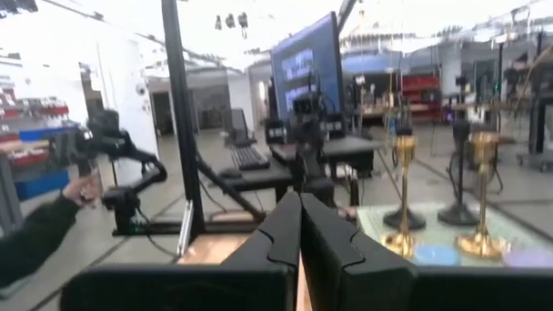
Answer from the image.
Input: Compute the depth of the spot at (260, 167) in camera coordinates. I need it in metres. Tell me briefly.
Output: Roughly 1.31 meters.
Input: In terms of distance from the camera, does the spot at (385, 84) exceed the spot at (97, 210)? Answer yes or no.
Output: Yes
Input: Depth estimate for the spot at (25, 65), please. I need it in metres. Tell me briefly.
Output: Around 3.67 meters.
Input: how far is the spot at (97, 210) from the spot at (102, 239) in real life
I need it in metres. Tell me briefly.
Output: Straight line: 0.94 meters.
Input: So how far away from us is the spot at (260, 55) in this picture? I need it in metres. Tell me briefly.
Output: Roughly 4.55 meters.
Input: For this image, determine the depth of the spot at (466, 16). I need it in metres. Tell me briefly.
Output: About 4.61 meters.
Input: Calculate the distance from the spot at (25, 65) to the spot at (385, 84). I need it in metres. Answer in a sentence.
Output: That's roughly 5.16 meters.
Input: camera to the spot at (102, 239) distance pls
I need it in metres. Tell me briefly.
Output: 2.61 meters, roughly.
